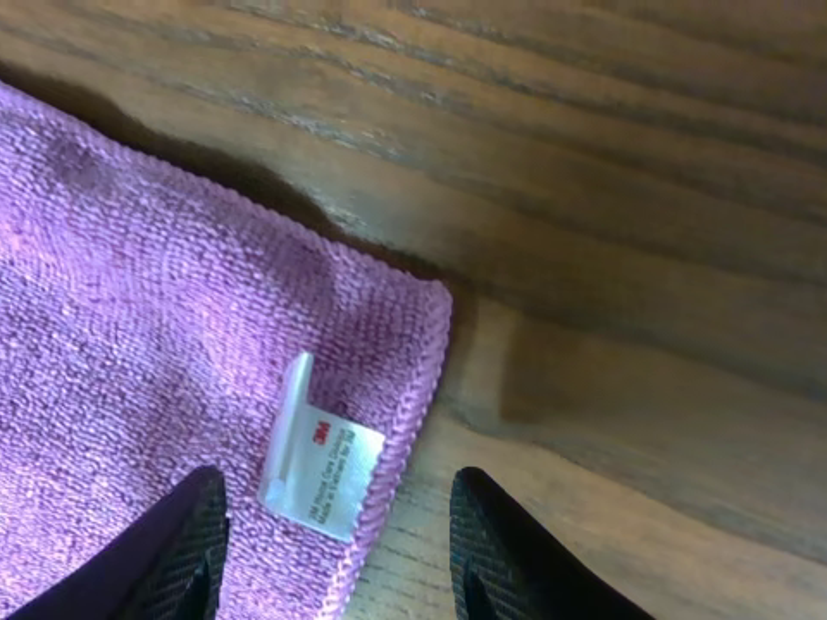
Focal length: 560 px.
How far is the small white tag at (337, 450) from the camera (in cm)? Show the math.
Real size ≈ 2.2 cm
Edge pixels: (273, 429), (374, 463)
Size in pixels = √((374 - 273)² + (463 - 429)²) = 107 px
Depth = focal length × real size / size in pixels = 560 × 2.2 / 107 = 11.5 cm
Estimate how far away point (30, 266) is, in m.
0.12
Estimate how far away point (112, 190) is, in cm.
11.0
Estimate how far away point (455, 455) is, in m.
0.11
